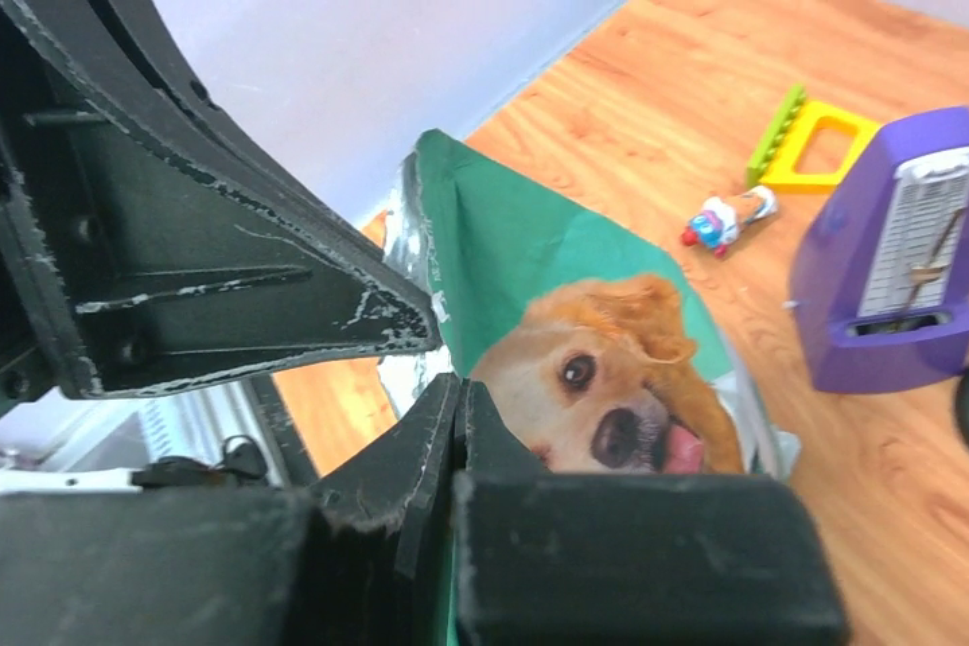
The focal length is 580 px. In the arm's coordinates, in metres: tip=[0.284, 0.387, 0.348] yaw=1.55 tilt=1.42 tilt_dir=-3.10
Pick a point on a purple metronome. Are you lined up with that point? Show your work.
Purple metronome: at (882, 275)
Where the gripper would land, going straight down: (646, 559)
Error right in the image ≈ 0.168 m
Error up in the image ≈ 0.130 m
Image right, in the arm's axes = (cos(yaw), sin(yaw)) = (cos(1.55), sin(1.55)) = (0.021, 1.000)
Image up, in the arm's axes = (-sin(yaw), cos(yaw)) = (-1.000, 0.021)
Move = error right × image right + error up × image up = 0.168 × (0.021, 1.000) + 0.130 × (-1.000, 0.021) = (-0.126, 0.171) m
Target = tip + move = (0.284, 0.387) + (-0.126, 0.171) = (0.158, 0.558) m
Length of the move = √((-0.126)² + 0.171²) = 0.212 m
Lined up (within 0.02 m)? 0.212 ≥ 0.02, so no
